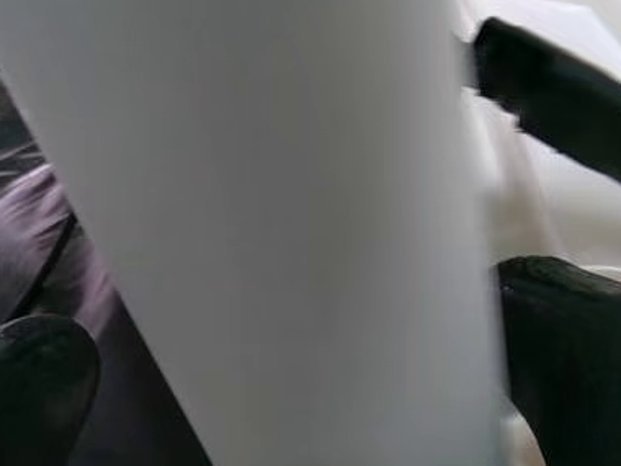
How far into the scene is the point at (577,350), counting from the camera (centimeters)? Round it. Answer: Around 7 cm.
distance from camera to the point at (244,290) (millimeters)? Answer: Maybe 65 mm.
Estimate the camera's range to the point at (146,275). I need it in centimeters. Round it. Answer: Roughly 7 cm.
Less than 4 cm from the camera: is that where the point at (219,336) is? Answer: no
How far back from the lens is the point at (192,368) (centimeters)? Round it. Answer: Depth: 7 cm.
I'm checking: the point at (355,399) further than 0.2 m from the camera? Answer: no
